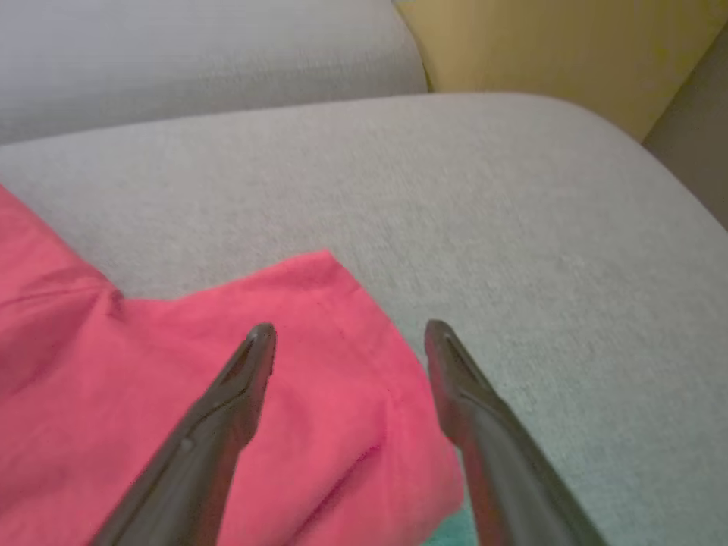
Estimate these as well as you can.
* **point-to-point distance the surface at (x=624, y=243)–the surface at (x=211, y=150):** 0.254 m
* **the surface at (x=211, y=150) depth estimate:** 0.245 m
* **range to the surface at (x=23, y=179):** 0.218 m
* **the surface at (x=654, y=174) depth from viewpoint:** 0.268 m
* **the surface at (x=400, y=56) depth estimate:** 0.447 m
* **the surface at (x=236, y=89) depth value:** 0.402 m
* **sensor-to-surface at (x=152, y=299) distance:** 0.164 m
